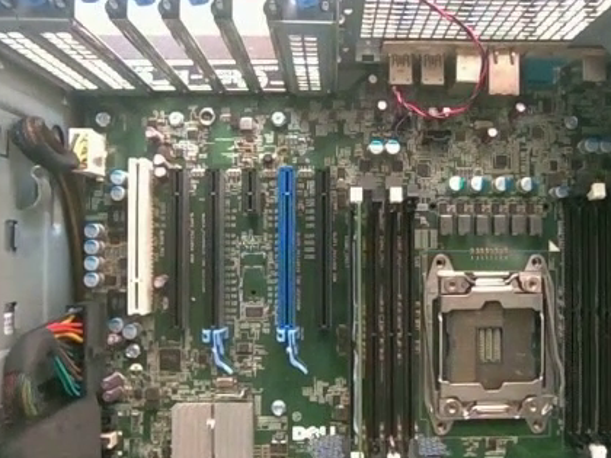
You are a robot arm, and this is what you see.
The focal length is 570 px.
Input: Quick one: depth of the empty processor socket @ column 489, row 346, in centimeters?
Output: 32.4 centimeters
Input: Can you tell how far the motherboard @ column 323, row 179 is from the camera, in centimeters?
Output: 32.8 centimeters
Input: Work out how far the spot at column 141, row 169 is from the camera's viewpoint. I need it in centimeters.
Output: 32.6 centimeters
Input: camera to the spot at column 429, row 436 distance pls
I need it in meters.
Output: 0.325 meters
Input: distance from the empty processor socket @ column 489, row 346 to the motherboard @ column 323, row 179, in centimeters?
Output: 13.6 centimeters
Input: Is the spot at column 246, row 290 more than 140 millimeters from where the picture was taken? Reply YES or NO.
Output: YES
